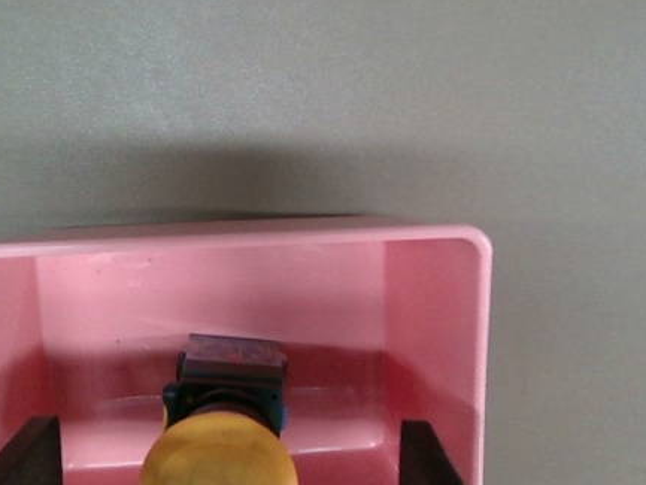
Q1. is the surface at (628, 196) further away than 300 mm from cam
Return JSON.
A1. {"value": false}

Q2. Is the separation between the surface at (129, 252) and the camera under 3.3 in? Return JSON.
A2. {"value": false}

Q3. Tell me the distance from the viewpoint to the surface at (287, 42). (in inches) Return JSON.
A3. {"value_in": 7.9}

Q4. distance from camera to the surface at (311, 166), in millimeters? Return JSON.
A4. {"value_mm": 211}

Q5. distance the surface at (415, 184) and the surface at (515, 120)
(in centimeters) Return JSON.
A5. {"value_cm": 4.5}

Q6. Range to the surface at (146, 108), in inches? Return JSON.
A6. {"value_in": 7.7}

